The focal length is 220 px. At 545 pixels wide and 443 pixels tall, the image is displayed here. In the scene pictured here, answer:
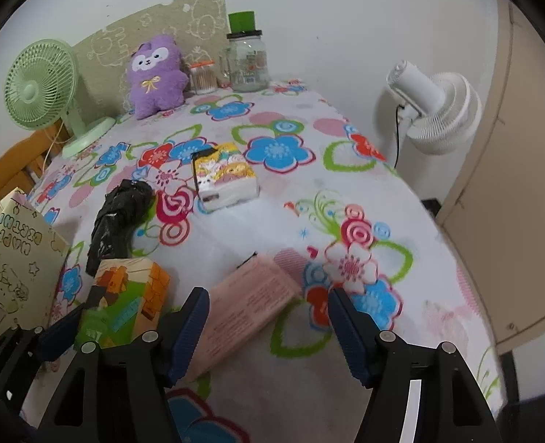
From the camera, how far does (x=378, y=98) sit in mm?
597

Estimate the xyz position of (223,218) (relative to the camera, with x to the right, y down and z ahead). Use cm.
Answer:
(-4.0, -0.3, 18.4)

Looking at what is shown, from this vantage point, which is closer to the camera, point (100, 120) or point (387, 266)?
point (387, 266)

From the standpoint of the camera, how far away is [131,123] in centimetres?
40.0

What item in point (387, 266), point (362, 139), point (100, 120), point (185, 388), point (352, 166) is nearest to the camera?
point (185, 388)

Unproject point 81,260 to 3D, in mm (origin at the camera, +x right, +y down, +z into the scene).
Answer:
(-192, 36, 162)

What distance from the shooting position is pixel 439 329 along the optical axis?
0.109 m

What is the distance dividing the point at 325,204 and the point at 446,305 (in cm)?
13.1

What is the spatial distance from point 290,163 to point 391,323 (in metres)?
0.177

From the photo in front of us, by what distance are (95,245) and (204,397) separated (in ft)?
0.478

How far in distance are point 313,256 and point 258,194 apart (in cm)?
7.5

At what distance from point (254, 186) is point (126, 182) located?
0.131 meters

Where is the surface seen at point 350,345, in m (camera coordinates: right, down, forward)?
(0.032, 0.050, 0.078)

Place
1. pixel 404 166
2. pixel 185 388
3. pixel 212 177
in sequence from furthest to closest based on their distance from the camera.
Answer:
pixel 404 166 → pixel 212 177 → pixel 185 388

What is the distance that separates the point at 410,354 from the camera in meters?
0.059

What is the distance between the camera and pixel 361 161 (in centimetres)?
23.1

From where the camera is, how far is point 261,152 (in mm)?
248

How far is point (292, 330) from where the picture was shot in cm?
12.2

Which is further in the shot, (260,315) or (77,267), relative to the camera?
(77,267)

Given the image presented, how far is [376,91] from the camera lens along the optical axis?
57.5 centimetres

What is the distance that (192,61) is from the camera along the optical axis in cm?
44.4

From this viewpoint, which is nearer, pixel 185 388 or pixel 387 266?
pixel 185 388

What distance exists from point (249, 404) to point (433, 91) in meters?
0.690
